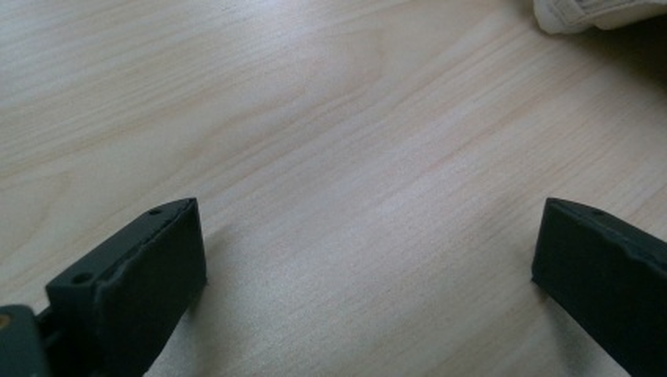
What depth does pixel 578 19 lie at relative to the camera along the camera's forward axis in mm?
136

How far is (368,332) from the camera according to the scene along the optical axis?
0.094 metres

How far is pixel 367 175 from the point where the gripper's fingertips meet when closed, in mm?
13

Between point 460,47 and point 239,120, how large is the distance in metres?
0.096

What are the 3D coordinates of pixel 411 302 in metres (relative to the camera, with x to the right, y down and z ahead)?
(0.022, 0.033, 0.098)

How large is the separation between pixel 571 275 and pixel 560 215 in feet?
0.042

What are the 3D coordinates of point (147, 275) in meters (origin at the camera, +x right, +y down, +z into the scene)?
(-0.036, 0.017, 0.066)

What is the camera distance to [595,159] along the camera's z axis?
0.392 feet

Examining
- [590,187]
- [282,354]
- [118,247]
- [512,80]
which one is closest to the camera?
[118,247]

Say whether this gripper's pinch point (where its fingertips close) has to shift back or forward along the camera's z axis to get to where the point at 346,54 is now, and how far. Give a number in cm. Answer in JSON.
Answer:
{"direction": "forward", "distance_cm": 2.8}

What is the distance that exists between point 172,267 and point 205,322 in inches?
1.19

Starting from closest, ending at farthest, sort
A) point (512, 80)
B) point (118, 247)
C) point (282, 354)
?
point (118, 247) → point (282, 354) → point (512, 80)

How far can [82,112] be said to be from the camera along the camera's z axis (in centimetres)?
12.8

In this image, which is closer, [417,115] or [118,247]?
[118,247]

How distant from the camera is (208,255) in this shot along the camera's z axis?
103mm

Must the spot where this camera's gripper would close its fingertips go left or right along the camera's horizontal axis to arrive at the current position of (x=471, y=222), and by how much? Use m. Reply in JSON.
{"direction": "right", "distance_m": 0.034}

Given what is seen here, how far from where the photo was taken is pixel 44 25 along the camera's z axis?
0.148 metres

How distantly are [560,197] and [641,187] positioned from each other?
28mm

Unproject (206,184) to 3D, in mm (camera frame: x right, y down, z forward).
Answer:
(-43, -1, 115)

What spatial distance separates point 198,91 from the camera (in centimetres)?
13.2

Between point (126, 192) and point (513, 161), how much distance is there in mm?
133

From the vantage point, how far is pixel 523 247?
10.5cm

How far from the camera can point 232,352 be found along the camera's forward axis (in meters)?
0.092

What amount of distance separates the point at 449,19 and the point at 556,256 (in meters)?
0.118

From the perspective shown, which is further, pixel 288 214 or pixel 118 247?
pixel 288 214

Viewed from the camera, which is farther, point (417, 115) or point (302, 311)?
point (417, 115)

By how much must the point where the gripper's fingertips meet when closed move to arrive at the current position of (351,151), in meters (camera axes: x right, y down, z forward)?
(-0.003, -0.021, 0.007)
